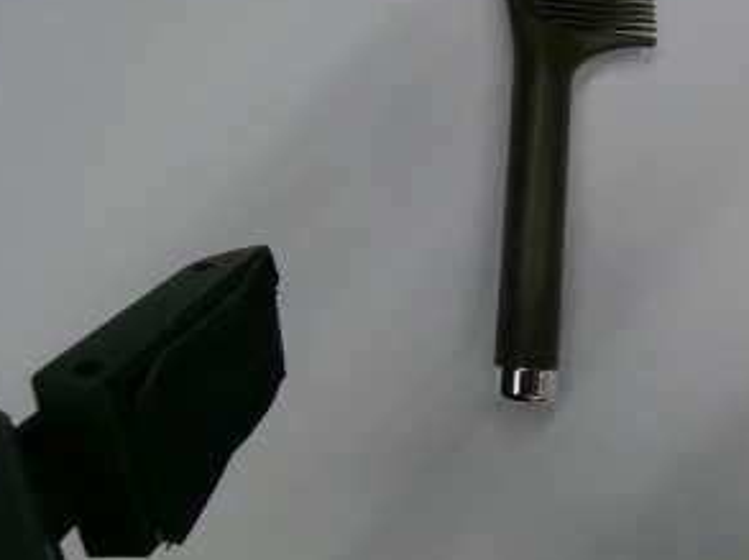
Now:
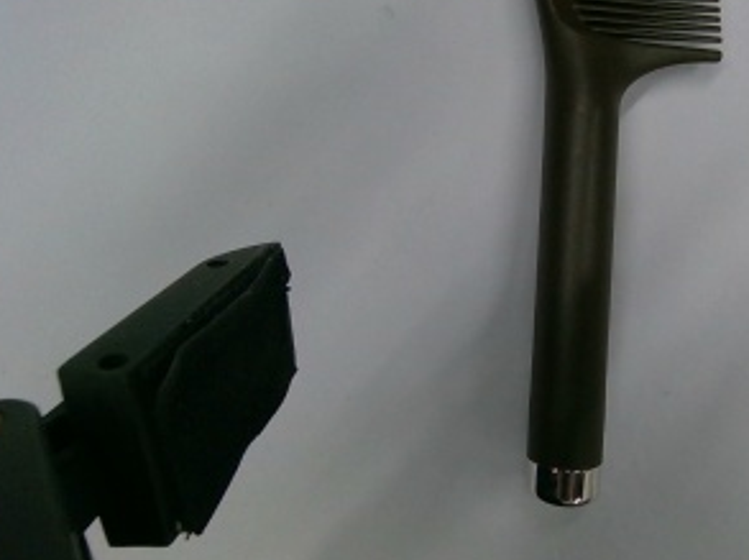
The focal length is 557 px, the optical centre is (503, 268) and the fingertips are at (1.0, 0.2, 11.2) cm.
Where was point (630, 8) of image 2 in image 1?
[579, 4]
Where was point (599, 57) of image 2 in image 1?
[554, 41]
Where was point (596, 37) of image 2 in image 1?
[553, 26]
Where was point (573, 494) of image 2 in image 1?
[536, 391]
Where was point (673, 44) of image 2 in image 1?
[615, 32]
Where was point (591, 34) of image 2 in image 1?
[549, 24]
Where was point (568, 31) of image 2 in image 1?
[531, 22]
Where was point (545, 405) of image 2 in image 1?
[510, 315]
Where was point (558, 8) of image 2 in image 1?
[522, 3]
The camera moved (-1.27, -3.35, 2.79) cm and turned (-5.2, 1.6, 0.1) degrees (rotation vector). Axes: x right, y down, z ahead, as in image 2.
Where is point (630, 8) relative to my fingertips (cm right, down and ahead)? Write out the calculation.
Match in image 1: (579, 4)
Lens distortion: small
With the camera's turn undone = (579, 4) rotated by (5.2, -1.6, -0.1) degrees = (566, -60)
Parallax in y = -60 − 8 = -68 px
Pixels from centre = -60 − 268 = -328 px
Depth = (focal length × move down − pixels from centre × move ahead) / parallax = (557 × (-3.35) − (-328) × 2.79) / (-68) = (-1865.95 − (-915.12)) / (-68) = -950.83 / (-68) = 14.0 cm
Right of the camera = (x − centre x) × depth / focal length = (630 − 503) × 14.0 / 557 = 3.2 cm
Down from the camera = (y − centre y) × depth / focal length = (8 − 268) × 14.0 / 557 = -6.5 cm
From the fingertips = (right, down, depth) − fingertips = (3.2, -6.5, 14.0) − (1.0, 0.2, 11.2) = (2.2, -6.7, 2.8) cm
Between the fingers? no
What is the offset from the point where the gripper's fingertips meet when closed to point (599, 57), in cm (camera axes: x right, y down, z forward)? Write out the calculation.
Match in image 1: (554, 41)
Lens distortion: small
With the camera's turn undone = (554, 41) rotated by (5.2, -1.6, -0.1) degrees = (540, -20)
Parallax in y = -20 − 57 = -77 px
Pixels from centre = -20 − 268 = -288 px
Depth = (focal length × move down − pixels from centre × move ahead) / parallax = (557 × (-3.35) − (-288) × 2.79) / (-77) = (-1865.95 − (-803.52)) / (-77) = -1062.43 / (-77) = 13.8 cm
Right of the camera = (x − centre x) × depth / focal length = (599 − 503) × 13.8 / 557 = 2.4 cm
Down from the camera = (y − centre y) × depth / focal length = (57 − 268) × 13.8 / 557 = -5.2 cm
From the fingertips = (right, down, depth) − fingertips = (2.4, -5.2, 13.8) − (1.0, 0.2, 11.2) = (1.4, -5.4, 2.6) cm
Between the fingers? no
